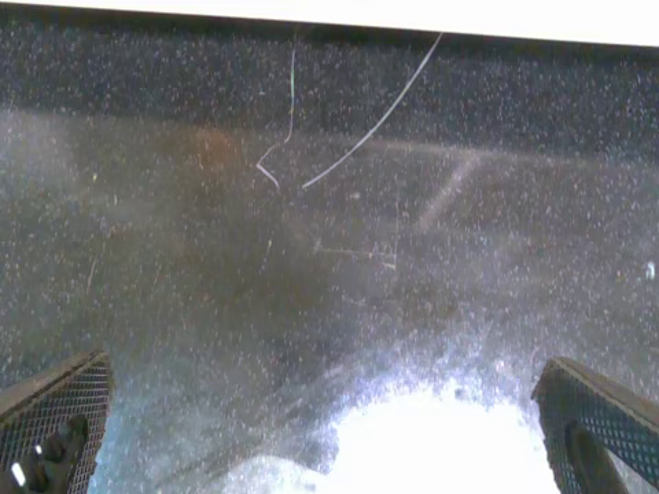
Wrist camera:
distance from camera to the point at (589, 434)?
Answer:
3.3 in, roughly.
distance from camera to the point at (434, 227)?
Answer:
12.4 in, roughly.
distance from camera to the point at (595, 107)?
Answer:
13.2 in, roughly.
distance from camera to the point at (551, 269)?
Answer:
12.2 in, roughly.
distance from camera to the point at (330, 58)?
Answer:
13.6 in, roughly.
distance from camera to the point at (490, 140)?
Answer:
13.0 in, roughly.
